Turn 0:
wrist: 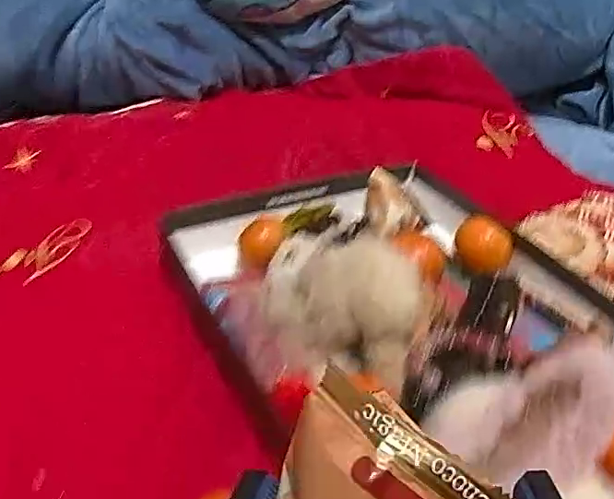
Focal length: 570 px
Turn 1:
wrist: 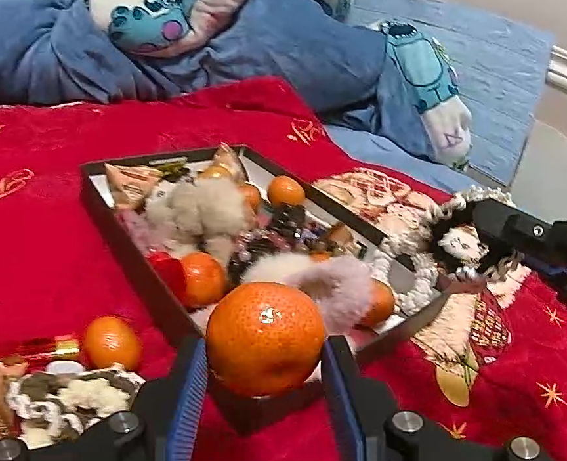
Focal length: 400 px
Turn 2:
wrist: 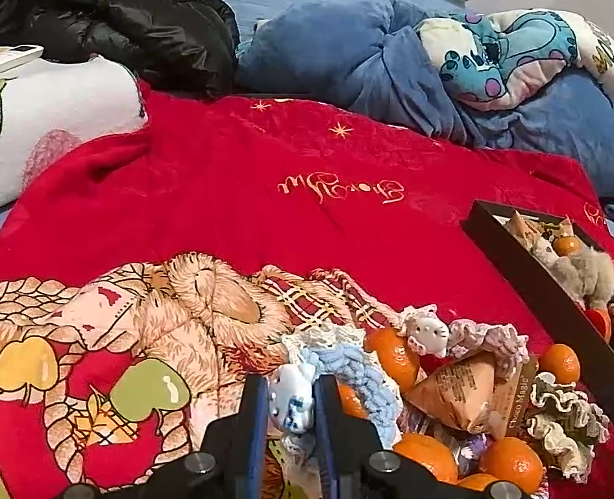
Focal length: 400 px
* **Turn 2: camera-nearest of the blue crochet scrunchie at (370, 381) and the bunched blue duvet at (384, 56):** The blue crochet scrunchie
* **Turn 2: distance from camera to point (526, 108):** 71.7 cm
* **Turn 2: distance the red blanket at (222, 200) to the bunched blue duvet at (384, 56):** 53.3 cm
